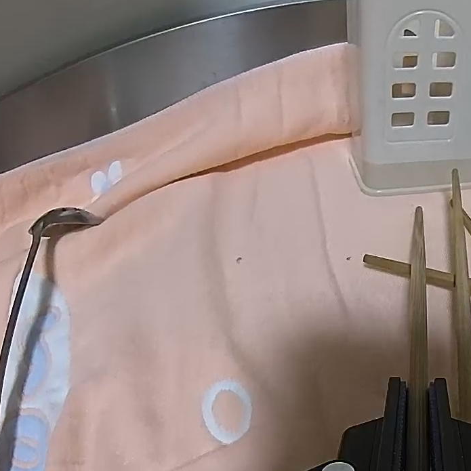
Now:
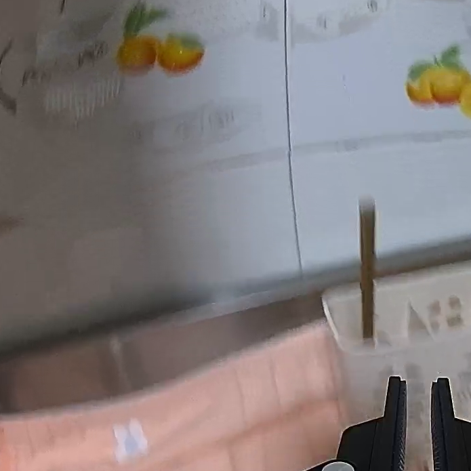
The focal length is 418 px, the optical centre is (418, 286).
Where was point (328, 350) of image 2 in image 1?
[345, 69]
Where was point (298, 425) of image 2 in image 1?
[300, 153]
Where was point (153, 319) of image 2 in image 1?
[156, 32]
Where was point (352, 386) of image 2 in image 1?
[366, 39]
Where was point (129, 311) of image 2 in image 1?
[132, 35]
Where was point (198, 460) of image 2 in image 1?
[175, 184]
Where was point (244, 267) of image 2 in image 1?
out of view
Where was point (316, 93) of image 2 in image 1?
out of view
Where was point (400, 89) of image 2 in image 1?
out of view
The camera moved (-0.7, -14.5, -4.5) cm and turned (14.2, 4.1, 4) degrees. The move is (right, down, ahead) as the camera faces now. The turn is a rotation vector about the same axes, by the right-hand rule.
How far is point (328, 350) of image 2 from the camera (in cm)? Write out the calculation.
In image 1: (345, 69)
Lens distortion: too large to triangulate
Depth ≈ 36.1 cm
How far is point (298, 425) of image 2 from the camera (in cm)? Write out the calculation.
In image 1: (300, 153)
Lens distortion: too large to triangulate
Depth ≈ 35.3 cm
